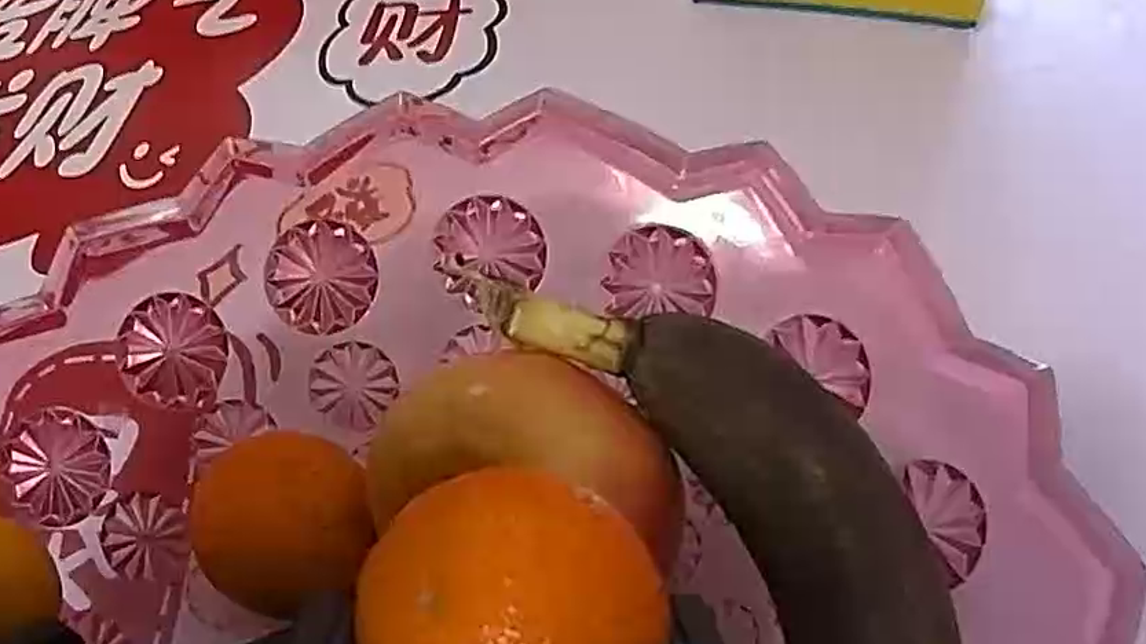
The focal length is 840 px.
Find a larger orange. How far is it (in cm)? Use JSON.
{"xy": [511, 628], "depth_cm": 9.6}
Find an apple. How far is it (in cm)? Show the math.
Location: (504, 414)
Endpoints: (376, 430), (678, 472)
Size in pixels = √((678 − 376)² + (472 − 430)²) = 305 px
Actual size ≈ 6.1 cm
Distance = focal length × actual size / size in pixels = 840 × 6.1 / 305 = 16.8 cm
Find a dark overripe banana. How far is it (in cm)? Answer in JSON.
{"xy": [820, 538], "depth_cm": 14.1}
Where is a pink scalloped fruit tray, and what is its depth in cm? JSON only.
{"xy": [1026, 401], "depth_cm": 14.5}
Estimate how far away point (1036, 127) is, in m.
0.273
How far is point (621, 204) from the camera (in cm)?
19.4
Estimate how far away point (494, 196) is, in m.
0.200
